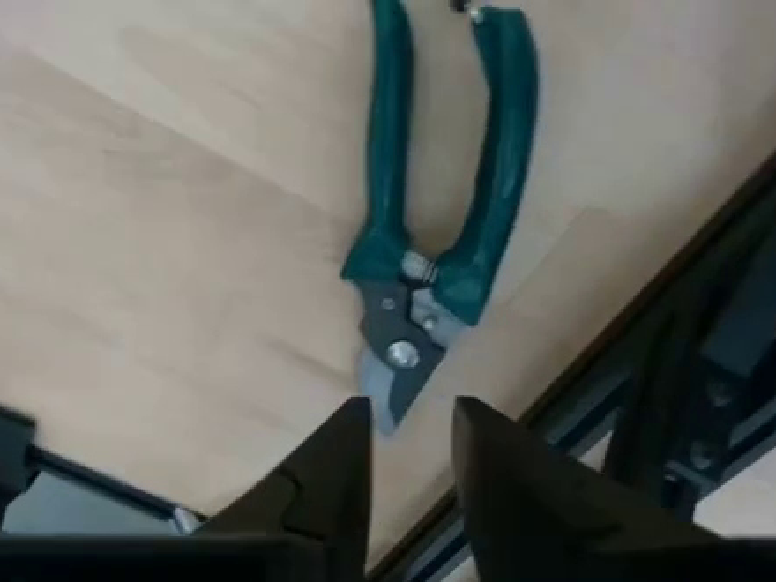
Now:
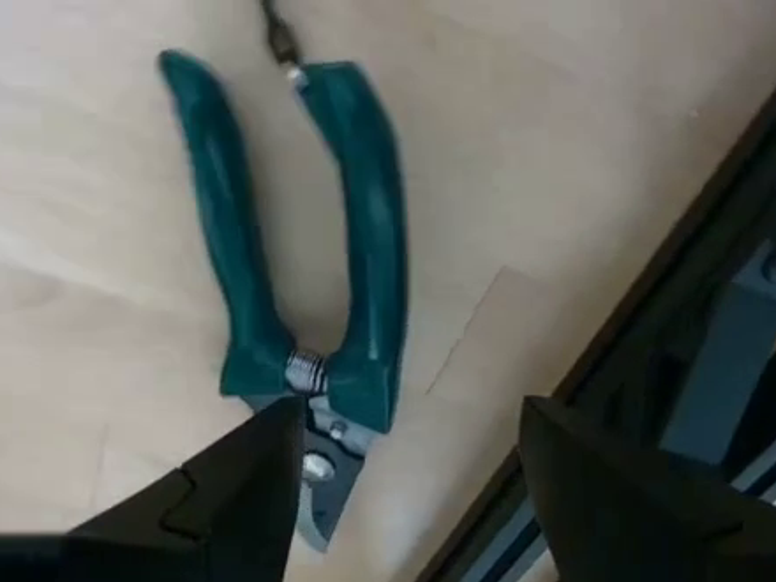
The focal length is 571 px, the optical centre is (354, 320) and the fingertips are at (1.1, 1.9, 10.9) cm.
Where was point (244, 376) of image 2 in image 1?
[365, 262]
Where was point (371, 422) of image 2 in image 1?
[464, 314]
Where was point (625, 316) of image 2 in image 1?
[682, 263]
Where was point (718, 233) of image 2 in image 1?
[775, 191]
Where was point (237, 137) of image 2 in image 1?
[411, 59]
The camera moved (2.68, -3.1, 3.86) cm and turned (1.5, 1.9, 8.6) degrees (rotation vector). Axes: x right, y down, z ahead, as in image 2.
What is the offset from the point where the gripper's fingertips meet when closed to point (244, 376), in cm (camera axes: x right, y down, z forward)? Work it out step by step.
In image 1: (365, 262)
Lens distortion: small
Without the rotation = (365, 262) rotated by (-1.5, -1.9, -8.6) degrees = (338, 277)
Disparity in y = 277 - 376 = -99 px
Pixels from centre = 277 - 320 = -43 px
Depth = (focal length × move down - pixels from centre × move ahead) / disparity = (571 × (-3.1) - (-43) × 3.86) / (-99) = (-1770.1 - (-165.98)) / (-99) = -1604.12 / (-99) = 16.2 cm
Right of the camera = (x - centre x) × depth / focal length = (244 - 354) × 16.2 / 571 = -3.1 cm
Down from the camera = (y - centre y) × depth / focal length = (376 - 320) × 16.2 / 571 = 1.6 cm
Offset = (right, down, depth) - fingertips = (-3.1, 1.6, 16.2) - (1.1, 1.9, 10.9) = (-4.2, -0.3, 5.3) cm
Would closing now pinch that exact spot? no
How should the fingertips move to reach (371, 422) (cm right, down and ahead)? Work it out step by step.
In image 1: (464, 314)
Lens distortion: small
Without the rotation = (464, 314) rotated by (-1.5, -1.9, -8.6) degrees = (444, 314)
Disparity in y = 314 - 422 = -108 px
Pixels from centre = 314 - 320 = -6 px
Depth = (focal length × move down - pixels from centre × move ahead) / disparity = (571 × (-3.1) - (-6) × 3.86) / (-108) = (-1770.1 - (-23.16)) / (-108) = -1746.94 / (-108) = 16.2 cm
Right of the camera = (x - centre x) × depth / focal length = (371 - 354) × 16.2 / 571 = 0.5 cm
Down from the camera = (y - centre y) × depth / focal length = (422 - 320) × 16.2 / 571 = 2.9 cm
Offset = (right, down, depth) - fingertips = (0.5, 2.9, 16.2) - (1.1, 1.9, 10.9) = (-0.6, 1.0, 5.3) cm
Would closing now pinch that exact spot? no
